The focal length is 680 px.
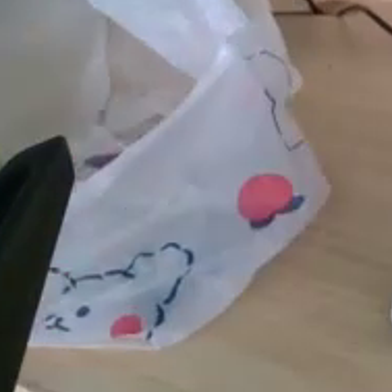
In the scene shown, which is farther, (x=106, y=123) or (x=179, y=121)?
(x=106, y=123)

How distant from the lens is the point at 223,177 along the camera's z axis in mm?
305

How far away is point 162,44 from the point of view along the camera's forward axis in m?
0.41

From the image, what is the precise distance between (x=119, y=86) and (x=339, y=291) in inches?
9.56

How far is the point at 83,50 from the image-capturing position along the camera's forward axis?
1.625ft

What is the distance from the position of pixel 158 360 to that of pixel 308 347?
61mm

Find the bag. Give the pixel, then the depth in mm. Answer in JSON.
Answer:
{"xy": [173, 237], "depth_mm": 293}

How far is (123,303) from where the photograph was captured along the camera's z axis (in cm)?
28.3

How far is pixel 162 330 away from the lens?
0.930 feet

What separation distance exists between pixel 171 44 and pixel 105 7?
4.4cm

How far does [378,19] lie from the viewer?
1.869ft

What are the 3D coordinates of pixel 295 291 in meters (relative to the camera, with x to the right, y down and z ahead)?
(0.046, 0.044, 0.307)

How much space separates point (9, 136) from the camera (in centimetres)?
43.0

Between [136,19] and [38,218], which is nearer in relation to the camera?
[38,218]

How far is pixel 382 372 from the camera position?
0.864 ft

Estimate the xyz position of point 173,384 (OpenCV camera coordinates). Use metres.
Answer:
(-0.008, 0.074, 0.272)

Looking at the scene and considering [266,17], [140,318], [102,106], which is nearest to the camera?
[140,318]

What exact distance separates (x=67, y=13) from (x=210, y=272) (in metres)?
0.27
